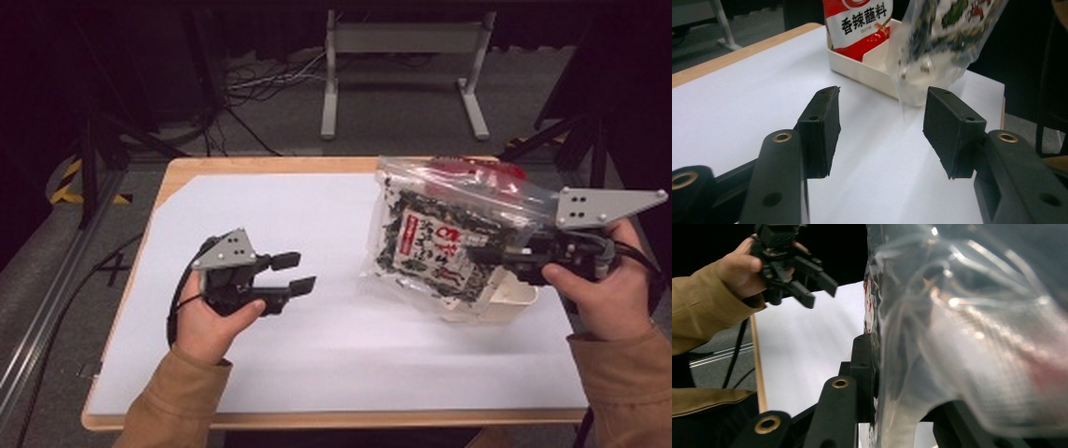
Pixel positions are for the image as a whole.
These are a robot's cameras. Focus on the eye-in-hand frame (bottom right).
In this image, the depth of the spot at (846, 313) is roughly 22.0 in.
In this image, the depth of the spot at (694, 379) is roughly 46.0 in.
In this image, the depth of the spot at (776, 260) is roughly 11.8 in.
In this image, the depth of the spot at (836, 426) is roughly 2.1 in.
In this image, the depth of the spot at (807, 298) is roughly 10.7 in.
